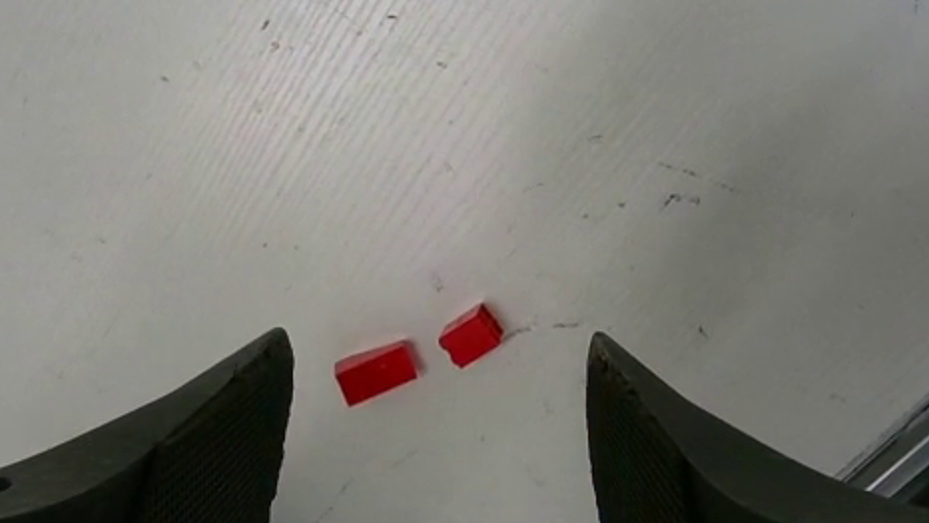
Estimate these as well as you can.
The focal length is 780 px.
Which way must you shift to be aligned with the glossy plastic red brick: left or right? Reply in plain English.
Answer:
For the glossy plastic red brick, it's left.
Suppose you drive the end effector forward by 210 mm. Would you still come up short of the glossy plastic red brick? (Y/N)
Answer:
N.
